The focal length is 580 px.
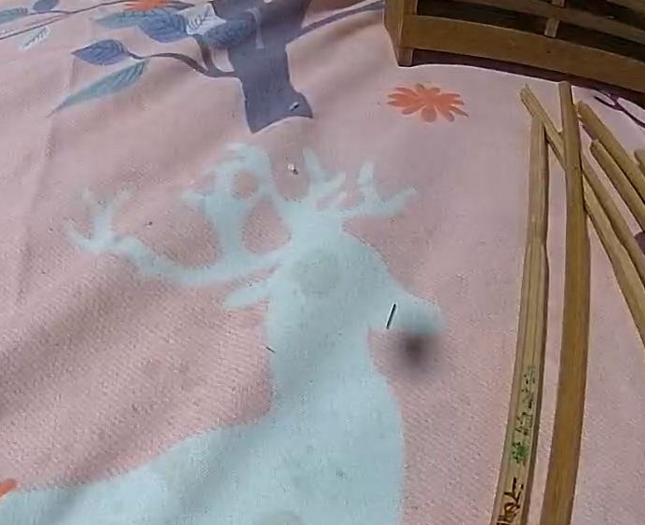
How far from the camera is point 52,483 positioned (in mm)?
109

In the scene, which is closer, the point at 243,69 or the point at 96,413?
the point at 96,413

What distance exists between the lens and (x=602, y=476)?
121 mm

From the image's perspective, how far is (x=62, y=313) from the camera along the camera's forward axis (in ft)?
0.459

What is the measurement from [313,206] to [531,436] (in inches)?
3.56

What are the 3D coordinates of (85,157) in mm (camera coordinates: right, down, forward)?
(-80, -40, 186)

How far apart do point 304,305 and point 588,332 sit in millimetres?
81

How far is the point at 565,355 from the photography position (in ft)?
0.472

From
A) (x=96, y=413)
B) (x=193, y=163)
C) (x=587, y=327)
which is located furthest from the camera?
(x=193, y=163)

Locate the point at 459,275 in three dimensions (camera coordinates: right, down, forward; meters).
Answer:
(0.038, 0.003, 0.160)

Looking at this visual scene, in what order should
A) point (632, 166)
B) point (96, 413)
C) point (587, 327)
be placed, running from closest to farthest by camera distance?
point (96, 413) → point (587, 327) → point (632, 166)

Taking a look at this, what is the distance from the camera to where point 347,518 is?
0.110 m

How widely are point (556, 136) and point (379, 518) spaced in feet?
0.566

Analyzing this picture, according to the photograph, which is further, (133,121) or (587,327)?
(133,121)

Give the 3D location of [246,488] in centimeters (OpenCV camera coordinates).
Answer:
(-1.6, 4.7, 11.3)

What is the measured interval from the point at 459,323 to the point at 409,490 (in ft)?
0.162

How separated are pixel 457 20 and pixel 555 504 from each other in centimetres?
20.8

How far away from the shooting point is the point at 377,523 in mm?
110

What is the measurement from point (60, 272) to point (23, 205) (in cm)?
3.8

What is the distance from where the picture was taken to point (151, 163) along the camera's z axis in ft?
0.604

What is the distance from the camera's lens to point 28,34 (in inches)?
10.71

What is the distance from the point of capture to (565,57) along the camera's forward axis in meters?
0.249

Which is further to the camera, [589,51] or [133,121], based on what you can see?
[589,51]
